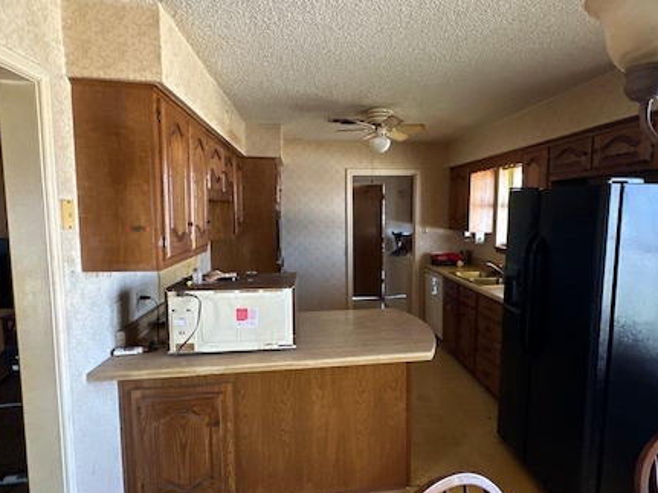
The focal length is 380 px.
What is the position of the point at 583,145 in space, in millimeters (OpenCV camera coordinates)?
(1734, -683, 2405)

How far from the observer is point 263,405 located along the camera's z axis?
2036 mm

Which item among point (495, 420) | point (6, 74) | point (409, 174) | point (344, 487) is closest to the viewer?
point (6, 74)

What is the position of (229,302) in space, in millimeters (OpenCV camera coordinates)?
(-475, 279, 1936)

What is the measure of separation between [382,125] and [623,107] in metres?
1.63

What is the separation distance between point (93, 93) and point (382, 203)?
4.84 metres

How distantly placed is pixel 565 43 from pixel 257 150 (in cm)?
283

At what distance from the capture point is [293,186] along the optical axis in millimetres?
4778

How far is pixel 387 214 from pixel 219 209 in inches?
143

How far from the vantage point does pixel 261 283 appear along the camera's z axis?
6.76 ft

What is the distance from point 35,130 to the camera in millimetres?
1542

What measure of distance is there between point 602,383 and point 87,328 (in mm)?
2336

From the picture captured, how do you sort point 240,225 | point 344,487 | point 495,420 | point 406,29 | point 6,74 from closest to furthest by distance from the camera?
point 6,74, point 406,29, point 344,487, point 495,420, point 240,225

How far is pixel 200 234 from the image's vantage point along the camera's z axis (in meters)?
2.35

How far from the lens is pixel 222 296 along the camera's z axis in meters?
1.93

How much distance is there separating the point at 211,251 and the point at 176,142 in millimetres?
2130

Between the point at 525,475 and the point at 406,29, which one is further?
the point at 525,475

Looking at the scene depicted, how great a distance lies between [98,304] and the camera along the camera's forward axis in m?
1.89

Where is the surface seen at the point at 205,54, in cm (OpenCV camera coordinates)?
(-66, -105, 218)

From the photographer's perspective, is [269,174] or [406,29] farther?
[269,174]

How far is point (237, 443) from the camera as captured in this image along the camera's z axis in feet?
6.73

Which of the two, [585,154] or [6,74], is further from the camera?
[585,154]

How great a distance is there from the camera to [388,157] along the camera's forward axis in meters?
4.76
